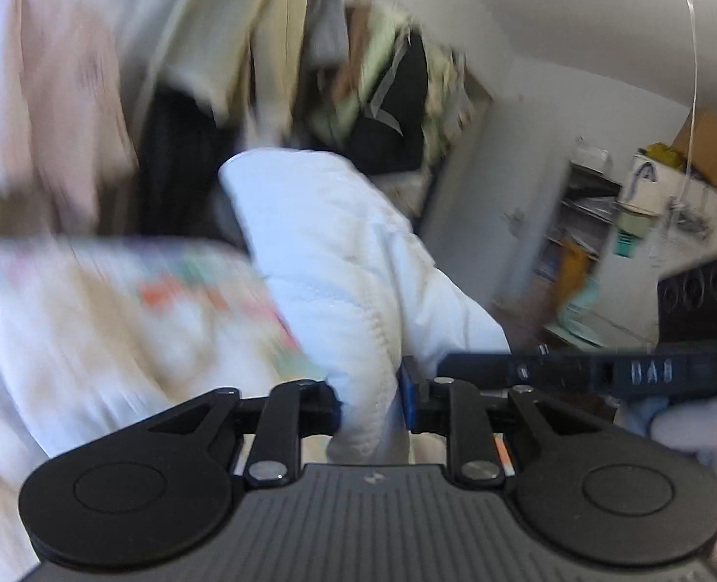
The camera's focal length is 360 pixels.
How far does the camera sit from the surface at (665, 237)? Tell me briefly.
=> Somewhere near 1.78 m.
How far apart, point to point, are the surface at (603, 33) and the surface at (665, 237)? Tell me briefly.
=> Just about 1.50 m.
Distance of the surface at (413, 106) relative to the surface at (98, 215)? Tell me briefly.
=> Estimated: 1.15 m.
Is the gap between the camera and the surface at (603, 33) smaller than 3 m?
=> Yes.
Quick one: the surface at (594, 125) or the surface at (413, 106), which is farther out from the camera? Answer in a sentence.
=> The surface at (594, 125) is more distant.
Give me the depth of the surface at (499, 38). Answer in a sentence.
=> The depth is 2.31 m.
